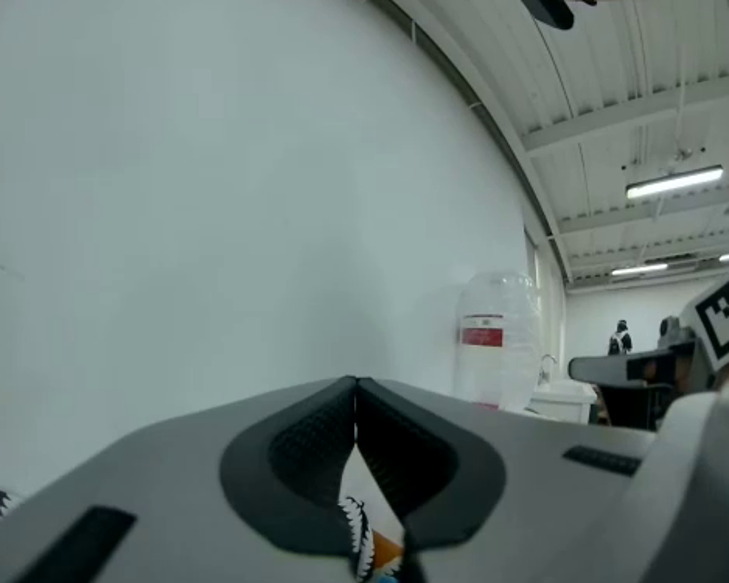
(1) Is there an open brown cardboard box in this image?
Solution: Nope.
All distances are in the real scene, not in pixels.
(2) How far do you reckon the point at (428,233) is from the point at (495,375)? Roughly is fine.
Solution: Approx. 513 millimetres.
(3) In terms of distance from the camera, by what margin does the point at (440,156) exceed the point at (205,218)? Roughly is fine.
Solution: Approx. 574 millimetres.
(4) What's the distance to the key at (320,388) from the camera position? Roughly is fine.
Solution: No key in this image.
